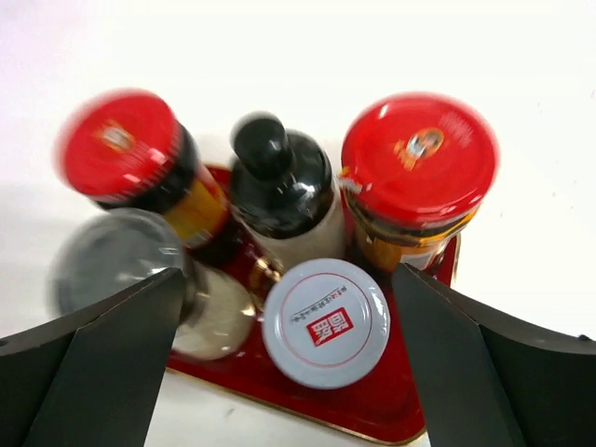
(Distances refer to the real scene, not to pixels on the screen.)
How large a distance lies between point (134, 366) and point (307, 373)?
94mm

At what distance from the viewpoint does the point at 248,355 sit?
268 mm

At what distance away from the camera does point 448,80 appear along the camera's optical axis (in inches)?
13.35

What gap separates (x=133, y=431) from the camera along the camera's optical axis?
10.4 cm

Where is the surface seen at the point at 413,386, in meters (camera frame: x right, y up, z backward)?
(0.076, -0.107, -0.242)

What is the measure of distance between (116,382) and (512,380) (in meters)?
0.09

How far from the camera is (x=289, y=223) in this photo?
0.628 feet

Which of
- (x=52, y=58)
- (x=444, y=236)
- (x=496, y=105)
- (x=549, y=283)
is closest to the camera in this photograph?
(x=444, y=236)

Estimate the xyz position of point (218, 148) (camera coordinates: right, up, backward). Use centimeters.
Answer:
(-7.8, 7.5, -35.2)

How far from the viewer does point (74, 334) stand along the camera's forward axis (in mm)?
80

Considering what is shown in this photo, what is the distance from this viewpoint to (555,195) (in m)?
0.28

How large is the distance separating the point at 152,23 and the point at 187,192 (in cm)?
34.4

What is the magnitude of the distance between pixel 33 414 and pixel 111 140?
0.16m

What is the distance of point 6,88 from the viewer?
44.2 cm

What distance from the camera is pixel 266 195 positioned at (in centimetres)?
18.7

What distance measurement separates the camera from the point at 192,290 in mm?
182

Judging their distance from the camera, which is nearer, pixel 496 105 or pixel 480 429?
pixel 480 429

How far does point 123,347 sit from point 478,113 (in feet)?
1.08

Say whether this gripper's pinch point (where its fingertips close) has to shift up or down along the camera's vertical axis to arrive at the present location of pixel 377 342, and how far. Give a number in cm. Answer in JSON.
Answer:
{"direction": "down", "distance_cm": 3.6}

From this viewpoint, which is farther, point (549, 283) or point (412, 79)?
point (412, 79)

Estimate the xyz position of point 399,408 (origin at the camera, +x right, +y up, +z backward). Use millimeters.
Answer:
(66, -119, -239)

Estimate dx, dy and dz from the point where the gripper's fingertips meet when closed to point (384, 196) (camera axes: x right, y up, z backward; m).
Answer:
(0.040, 0.032, -0.003)

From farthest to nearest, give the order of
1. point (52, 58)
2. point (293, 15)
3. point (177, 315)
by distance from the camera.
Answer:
point (52, 58), point (293, 15), point (177, 315)

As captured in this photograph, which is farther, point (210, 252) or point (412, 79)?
point (412, 79)

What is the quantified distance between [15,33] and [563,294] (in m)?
0.68

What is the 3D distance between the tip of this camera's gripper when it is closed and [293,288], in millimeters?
48

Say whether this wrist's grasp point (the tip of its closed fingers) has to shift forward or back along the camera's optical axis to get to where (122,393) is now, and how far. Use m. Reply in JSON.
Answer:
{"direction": "back", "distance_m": 0.051}
